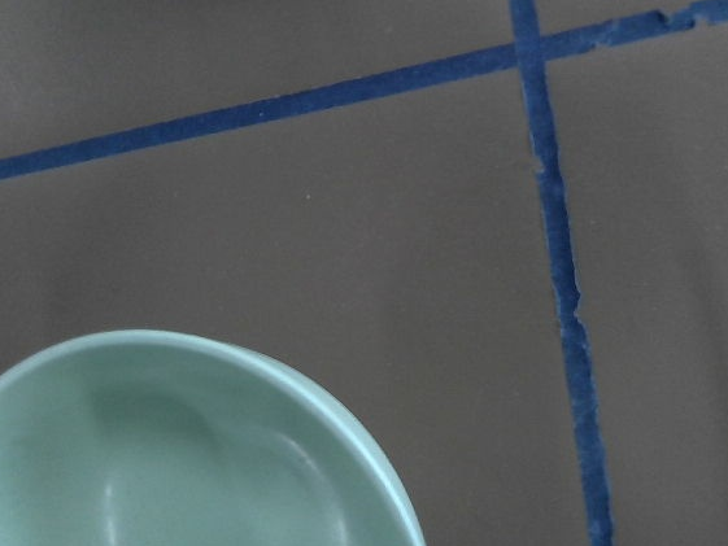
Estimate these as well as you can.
How far from the camera would you say the point at x=238, y=380 is? Report lengths in mm.
Maybe 186 millimetres.
Please give distance of the point at x=238, y=380 from the point at x=592, y=230. Report lengths in mm.
About 142 millimetres, straight-line.
the depth at the point at x=592, y=230? Report lengths in mm.
Maybe 228 millimetres.
What's the depth of the point at x=152, y=223 in this frame? Report lengths in mm.
It's about 278 millimetres away.
